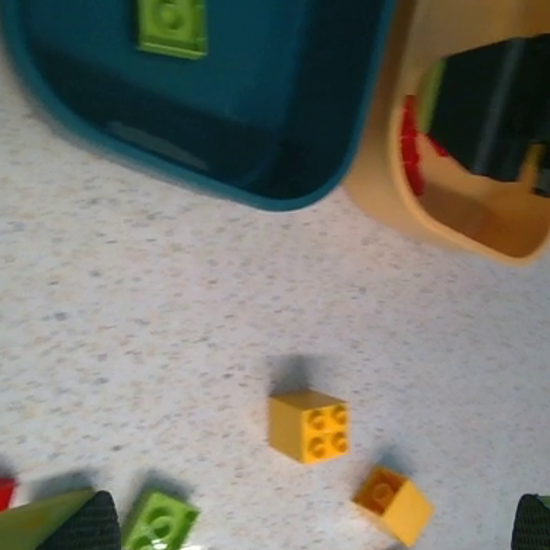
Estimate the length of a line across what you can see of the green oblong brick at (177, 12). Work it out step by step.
Actual size ~ 3.3 cm
Endpoints: (137, 12), (204, 12)
Size in pixels = 204 - 137 = 67 px
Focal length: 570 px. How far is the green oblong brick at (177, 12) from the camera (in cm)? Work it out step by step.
Distance from the camera = focal length * actual size / size in pixels = 570 * 3.3 / 67 = 28.1 cm
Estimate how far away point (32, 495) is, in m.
0.271
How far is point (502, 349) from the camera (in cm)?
46.8
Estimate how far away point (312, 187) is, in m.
0.278
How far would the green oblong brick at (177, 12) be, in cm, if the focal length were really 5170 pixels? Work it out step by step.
Distance from the camera = focal length * actual size / size in pixels = 5170 * 3.3 / 67 = 254.6 cm
